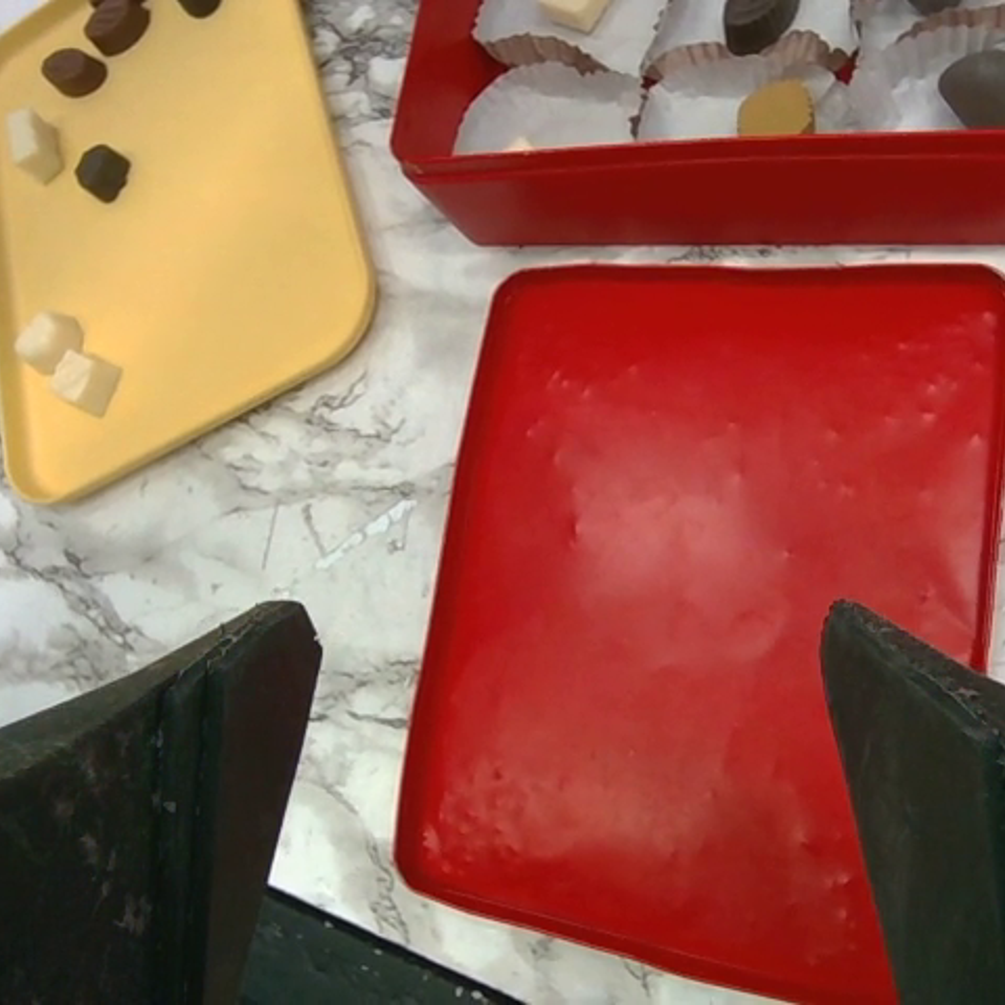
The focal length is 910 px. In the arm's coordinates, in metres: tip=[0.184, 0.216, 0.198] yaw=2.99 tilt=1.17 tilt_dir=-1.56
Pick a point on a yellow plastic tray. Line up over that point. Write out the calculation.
Yellow plastic tray: pixel (210, 277)
Going straight down, the gripper lands at: (770, 693)
Offset right in the image ≈ -0.264 m
Offset up in the image ≈ 0.209 m
Image right, in the arm's axes = (cos(yaw), sin(yaw)) = (cos(2.99), sin(2.99)) = (-0.989, 0.151)
Image up, in the arm's axes = (-sin(yaw), cos(yaw)) = (-0.151, -0.989)
Move = offset right × image right + offset up × image up = -0.264 × (-0.989, 0.151) + 0.209 × (-0.151, -0.989) = (0.230, -0.247) m
Target = tip + move = (0.184, 0.216) + (0.230, -0.247) = (0.414, -0.031) m
Length of the move = √(0.230² + (-0.247)²) = 0.338 m
Lined up before the move (within 0.02 m)? 0.338 ≥ 0.02, so no
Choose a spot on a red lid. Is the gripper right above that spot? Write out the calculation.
Red lid: pixel (735, 440)
Going straight down, the gripper lands at: (770, 693)
Offset right in the image ≈ -0.008 m
Offset up in the image ≈ 0.092 m
Image right, in the arm's axes = (cos(yaw), sin(yaw)) = (cos(2.99), sin(2.99)) = (-0.989, 0.151)
Image up, in the arm's axes = (-sin(yaw), cos(yaw)) = (-0.151, -0.989)
Move = offset right × image right + offset up × image up = -0.008 × (-0.989, 0.151) + 0.092 × (-0.151, -0.989) = (-0.006, -0.092) m
Target = tip + move = (0.184, 0.216) + (-0.006, -0.092) = (0.178, 0.124) m
Length of the move = √((-0.006)² + (-0.092)²) = 0.092 m
Lined up (within 0.02 m)? 0.092 ≥ 0.02, so no
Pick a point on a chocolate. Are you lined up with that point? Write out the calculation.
Chocolate: pixel (993, 82)
Going straight down, the gripper lands at: (770, 693)
Offset right in the image ≈ 0.094 m
Offset up in the image ≈ 0.202 m
Image right, in the arm's axes = (cos(yaw), sin(yaw)) = (cos(2.99), sin(2.99)) = (-0.989, 0.151)
Image up, in the arm's axes = (-sin(yaw), cos(yaw)) = (-0.151, -0.989)
Move = offset right × image right + offset up × image up = 0.094 × (-0.989, 0.151) + 0.202 × (-0.151, -0.989) = (-0.123, -0.186) m
Target = tip + move = (0.184, 0.216) + (-0.123, -0.186) = (0.061, 0.030) m
Length of the move = √((-0.123)² + (-0.186)²) = 0.223 m
Lined up (within 0.02 m)? 0.223 ≥ 0.02, so no
